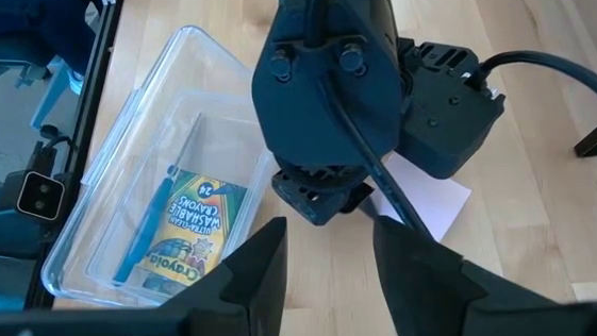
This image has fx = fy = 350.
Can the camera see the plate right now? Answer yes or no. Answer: no
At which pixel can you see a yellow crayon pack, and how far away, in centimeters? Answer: x=193, y=234, 31.1 centimeters
